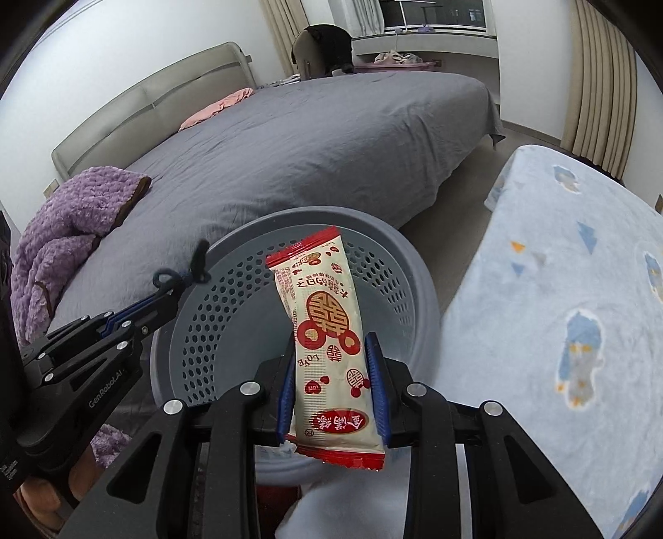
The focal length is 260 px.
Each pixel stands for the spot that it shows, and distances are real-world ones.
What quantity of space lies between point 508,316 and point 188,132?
177.2 centimetres

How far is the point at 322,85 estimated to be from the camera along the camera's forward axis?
3.092ft

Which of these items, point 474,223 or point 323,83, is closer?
point 474,223

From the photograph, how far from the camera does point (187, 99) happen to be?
1.426 m

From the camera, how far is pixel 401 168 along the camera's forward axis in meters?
0.507

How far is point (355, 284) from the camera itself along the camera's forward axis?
315 mm

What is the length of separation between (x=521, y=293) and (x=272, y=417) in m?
0.205

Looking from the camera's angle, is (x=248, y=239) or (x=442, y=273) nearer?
(x=248, y=239)

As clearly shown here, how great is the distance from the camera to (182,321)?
0.244 m

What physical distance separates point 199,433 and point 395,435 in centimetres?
6.0

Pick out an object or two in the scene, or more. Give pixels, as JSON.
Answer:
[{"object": "light blue patterned sheet", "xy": [580, 314]}]

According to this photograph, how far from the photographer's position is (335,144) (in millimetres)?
401

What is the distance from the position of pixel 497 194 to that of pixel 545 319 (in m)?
0.407

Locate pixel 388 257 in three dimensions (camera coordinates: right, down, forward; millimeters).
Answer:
(50, -23, 228)

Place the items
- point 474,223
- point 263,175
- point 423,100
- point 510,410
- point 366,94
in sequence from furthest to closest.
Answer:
point 474,223
point 366,94
point 423,100
point 263,175
point 510,410

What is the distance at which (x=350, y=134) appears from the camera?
0.416 m

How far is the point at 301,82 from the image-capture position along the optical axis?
1.280m

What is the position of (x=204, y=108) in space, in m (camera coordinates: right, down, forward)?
(-1.075, -1.468, 1.559)
